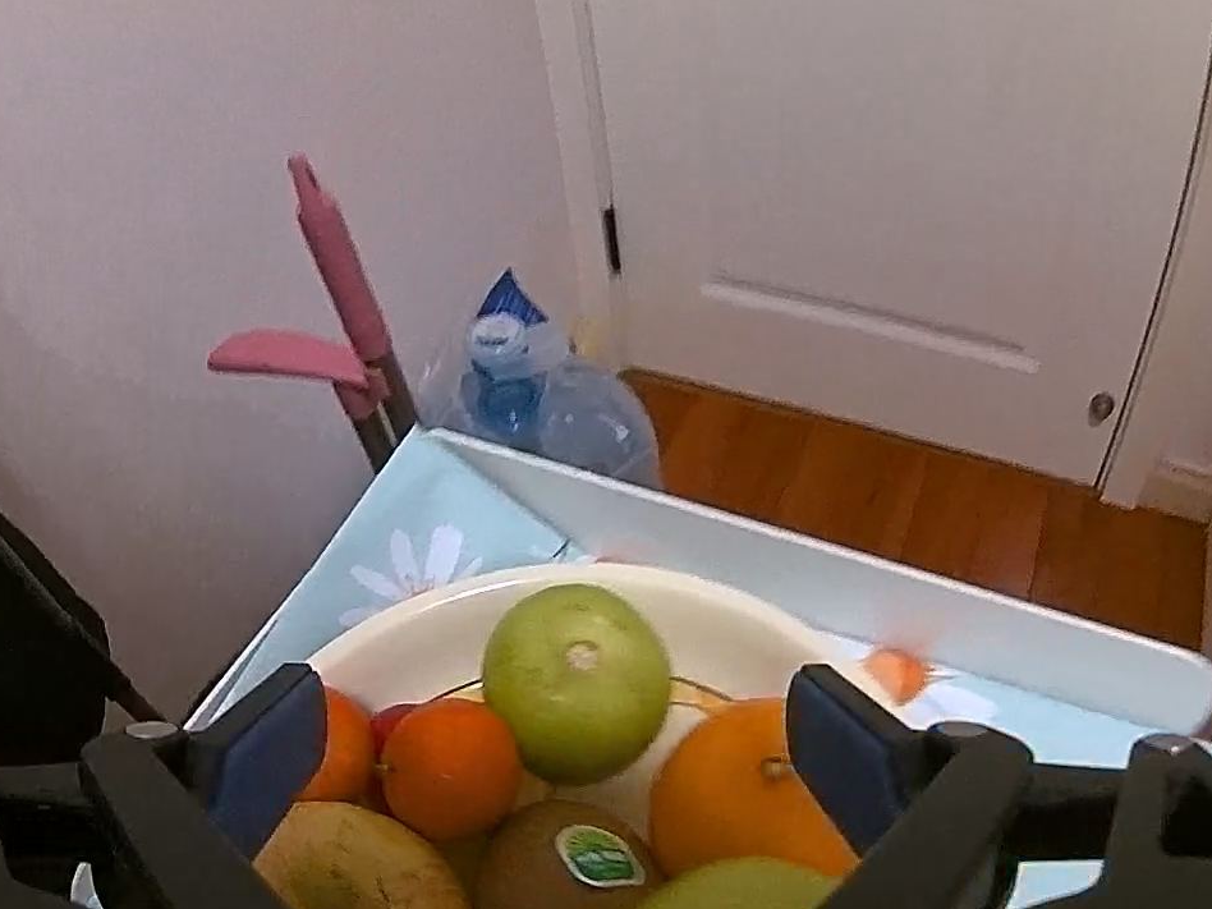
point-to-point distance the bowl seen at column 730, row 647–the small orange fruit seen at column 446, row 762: 93mm
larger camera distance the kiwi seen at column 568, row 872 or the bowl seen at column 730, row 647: The bowl
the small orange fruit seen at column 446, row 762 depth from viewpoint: 222mm
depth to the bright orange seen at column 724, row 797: 210mm
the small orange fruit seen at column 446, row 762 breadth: 34mm
